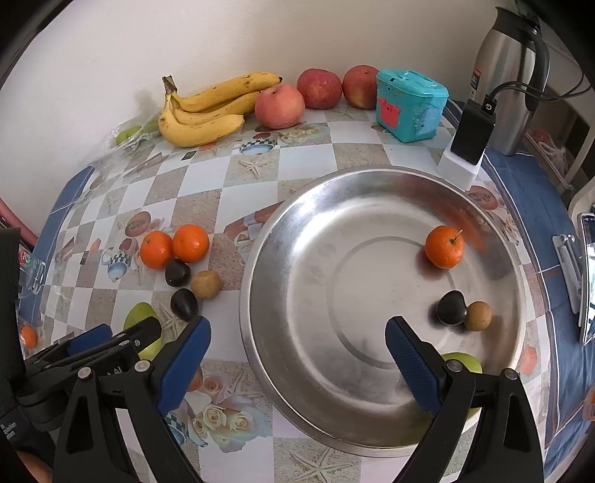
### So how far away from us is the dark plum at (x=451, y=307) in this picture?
13.9 cm, roughly.

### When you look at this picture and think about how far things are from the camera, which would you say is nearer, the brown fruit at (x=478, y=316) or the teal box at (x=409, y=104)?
The brown fruit sits closer.

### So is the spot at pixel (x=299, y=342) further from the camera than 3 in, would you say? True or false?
true

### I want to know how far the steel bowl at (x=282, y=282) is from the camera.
About 18.0 cm from the camera.

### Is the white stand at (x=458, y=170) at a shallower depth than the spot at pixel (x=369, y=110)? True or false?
true

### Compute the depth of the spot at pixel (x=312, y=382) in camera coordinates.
Roughly 14.4 cm.

